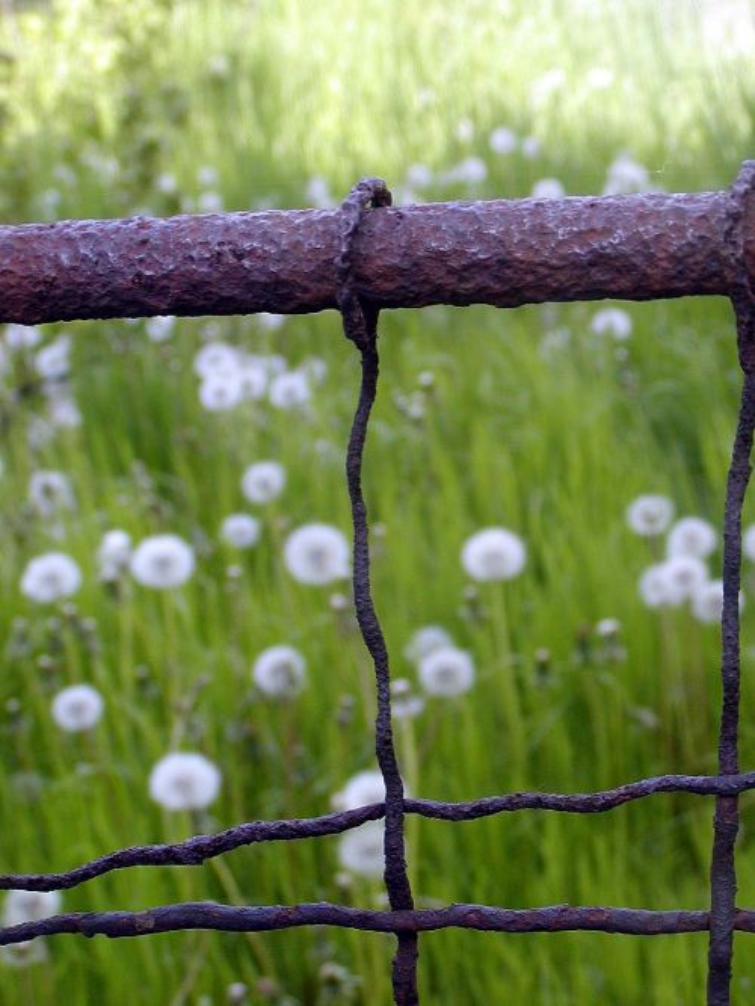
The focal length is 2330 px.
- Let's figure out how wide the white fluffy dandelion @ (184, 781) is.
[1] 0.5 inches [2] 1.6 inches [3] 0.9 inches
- 2
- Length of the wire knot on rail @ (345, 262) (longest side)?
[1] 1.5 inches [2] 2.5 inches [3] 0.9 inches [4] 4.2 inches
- 2
